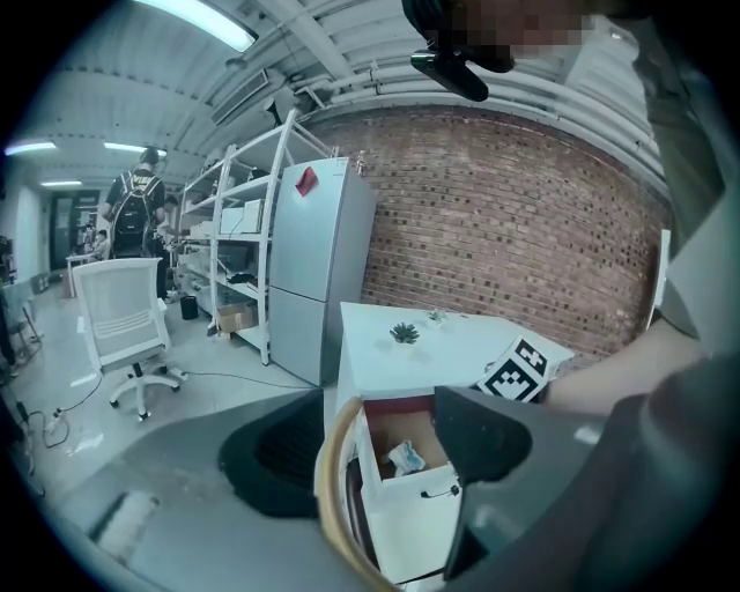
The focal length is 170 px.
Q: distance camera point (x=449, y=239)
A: Depth: 1172 mm.
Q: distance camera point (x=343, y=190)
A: Depth: 835 mm.
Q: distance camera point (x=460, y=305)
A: Depth: 1219 mm.
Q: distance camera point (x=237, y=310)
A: Depth: 1291 mm.
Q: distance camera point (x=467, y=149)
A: Depth: 979 mm.
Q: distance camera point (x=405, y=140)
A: Depth: 1123 mm.
